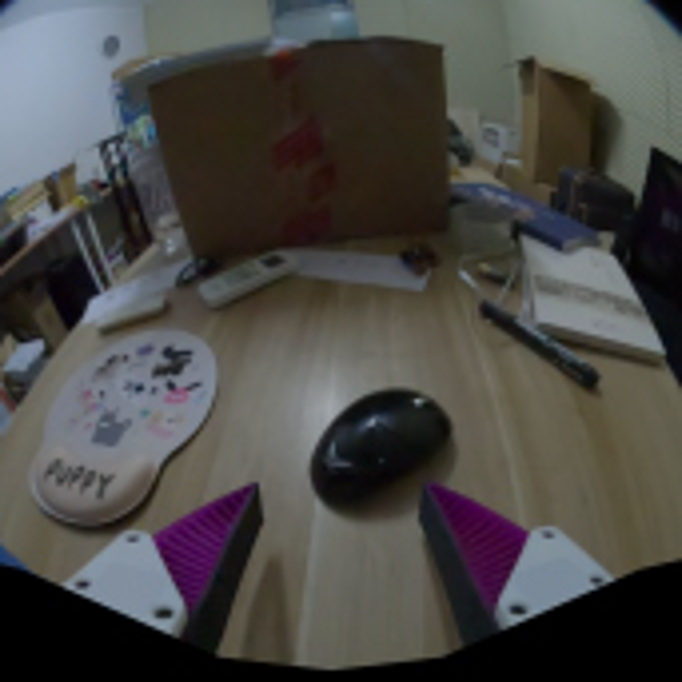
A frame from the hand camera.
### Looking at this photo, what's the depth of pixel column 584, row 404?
Maybe 0.244 m.

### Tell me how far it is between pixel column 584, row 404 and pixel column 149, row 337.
Close to 0.470 m.

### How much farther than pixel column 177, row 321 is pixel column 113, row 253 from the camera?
1.954 m, approximately.

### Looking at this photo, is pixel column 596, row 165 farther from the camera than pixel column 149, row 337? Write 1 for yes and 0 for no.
1

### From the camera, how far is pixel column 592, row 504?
I'd say 0.176 m.

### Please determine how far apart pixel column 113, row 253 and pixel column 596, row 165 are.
It's about 3.630 m.

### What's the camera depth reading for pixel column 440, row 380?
Pixel column 440, row 380 sits about 0.288 m away.

